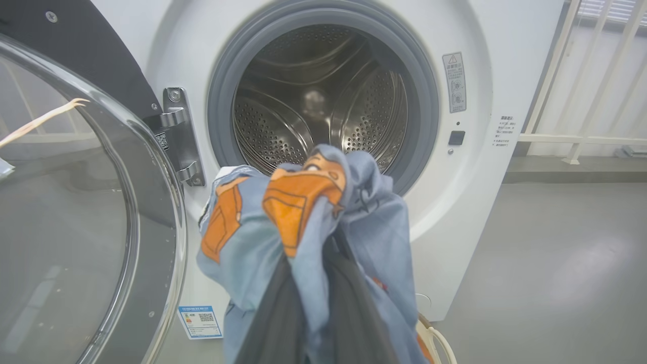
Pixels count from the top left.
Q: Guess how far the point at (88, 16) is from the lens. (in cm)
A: approx. 19.0 centimeters
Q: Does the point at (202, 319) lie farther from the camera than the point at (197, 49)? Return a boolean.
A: true
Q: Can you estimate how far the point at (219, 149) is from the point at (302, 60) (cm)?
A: approx. 40.4 centimeters
